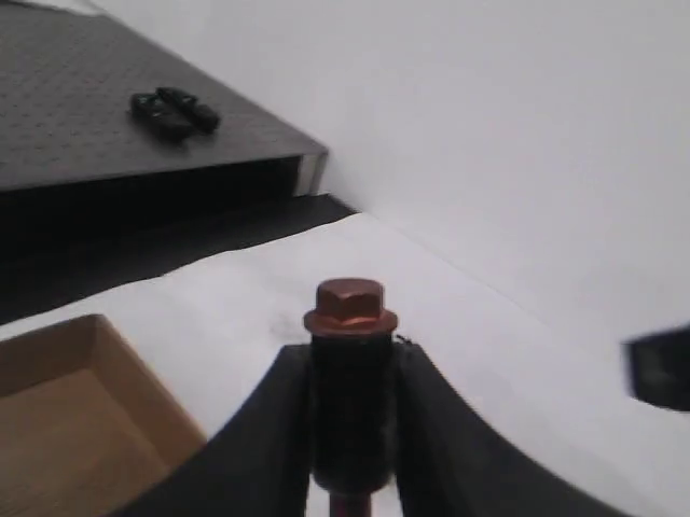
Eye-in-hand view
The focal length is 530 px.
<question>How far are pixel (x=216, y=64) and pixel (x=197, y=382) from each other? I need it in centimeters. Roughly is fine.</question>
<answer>Approximately 60 cm.</answer>
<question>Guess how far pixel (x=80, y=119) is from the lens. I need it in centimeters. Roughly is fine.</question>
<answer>Approximately 56 cm.</answer>
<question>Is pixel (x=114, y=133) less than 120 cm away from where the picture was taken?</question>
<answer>Yes.</answer>
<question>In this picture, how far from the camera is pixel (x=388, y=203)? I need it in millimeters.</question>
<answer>Approximately 709 mm.</answer>
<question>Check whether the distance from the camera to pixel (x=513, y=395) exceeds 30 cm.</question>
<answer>Yes.</answer>
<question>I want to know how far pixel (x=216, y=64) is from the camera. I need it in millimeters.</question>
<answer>Approximately 844 mm.</answer>
